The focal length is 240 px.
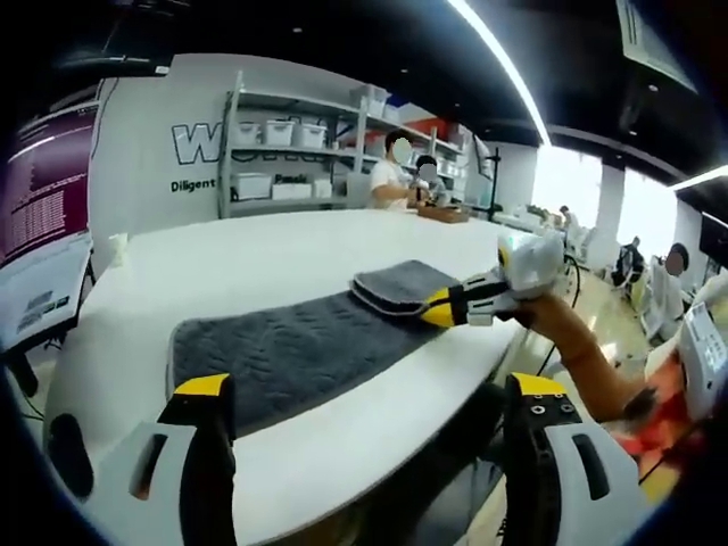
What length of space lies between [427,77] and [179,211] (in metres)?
3.969

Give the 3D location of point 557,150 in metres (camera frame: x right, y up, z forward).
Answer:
(4.506, 2.911, 3.848)

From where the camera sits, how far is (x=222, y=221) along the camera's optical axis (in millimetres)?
970

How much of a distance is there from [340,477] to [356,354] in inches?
5.77

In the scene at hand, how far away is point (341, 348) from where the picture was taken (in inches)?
10.78

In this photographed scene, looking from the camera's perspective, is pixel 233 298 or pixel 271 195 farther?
pixel 271 195

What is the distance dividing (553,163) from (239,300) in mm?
6491

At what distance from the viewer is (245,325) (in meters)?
0.282

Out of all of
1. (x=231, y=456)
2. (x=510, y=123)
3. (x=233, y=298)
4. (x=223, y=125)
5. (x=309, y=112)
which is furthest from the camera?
(x=510, y=123)

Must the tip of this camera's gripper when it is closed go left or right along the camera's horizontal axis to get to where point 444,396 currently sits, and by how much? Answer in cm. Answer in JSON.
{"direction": "right", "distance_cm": 8.4}

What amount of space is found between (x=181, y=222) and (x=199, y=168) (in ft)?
2.025

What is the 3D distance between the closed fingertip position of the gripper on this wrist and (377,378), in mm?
142

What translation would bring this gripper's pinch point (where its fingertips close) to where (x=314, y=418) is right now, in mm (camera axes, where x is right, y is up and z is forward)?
(-48, -84, 66)

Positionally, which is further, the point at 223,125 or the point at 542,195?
the point at 542,195

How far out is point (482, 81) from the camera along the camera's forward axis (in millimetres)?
2608

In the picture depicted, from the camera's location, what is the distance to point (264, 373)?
0.709ft

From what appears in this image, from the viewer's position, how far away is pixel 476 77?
256.0 cm

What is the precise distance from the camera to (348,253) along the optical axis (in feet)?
2.144

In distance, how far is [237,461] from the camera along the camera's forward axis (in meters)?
0.129

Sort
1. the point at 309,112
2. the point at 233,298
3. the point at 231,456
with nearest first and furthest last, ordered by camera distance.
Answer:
the point at 231,456 → the point at 233,298 → the point at 309,112

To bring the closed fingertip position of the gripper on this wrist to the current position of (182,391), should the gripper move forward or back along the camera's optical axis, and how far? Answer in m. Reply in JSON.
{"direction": "back", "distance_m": 0.052}

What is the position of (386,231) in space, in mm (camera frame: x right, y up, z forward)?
(70, 167, 959)

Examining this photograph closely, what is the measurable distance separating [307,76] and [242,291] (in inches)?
129.29

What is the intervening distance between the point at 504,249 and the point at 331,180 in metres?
3.165

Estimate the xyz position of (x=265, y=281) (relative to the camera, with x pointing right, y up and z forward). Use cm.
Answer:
(-20.2, -1.7, 44.4)

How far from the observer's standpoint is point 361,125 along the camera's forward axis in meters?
2.479
